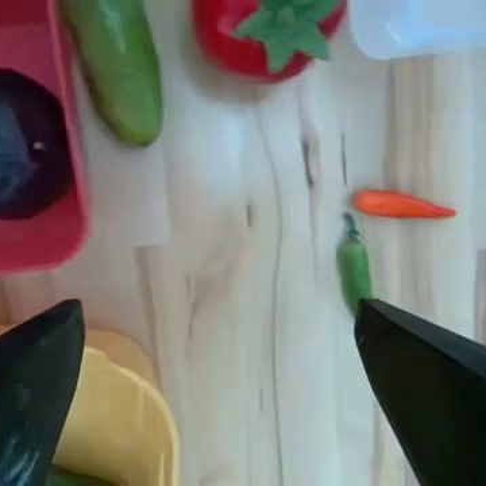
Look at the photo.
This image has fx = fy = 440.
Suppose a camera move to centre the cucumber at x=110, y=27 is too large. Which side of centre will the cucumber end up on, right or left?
Right

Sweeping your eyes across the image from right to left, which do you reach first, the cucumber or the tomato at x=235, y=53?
The tomato

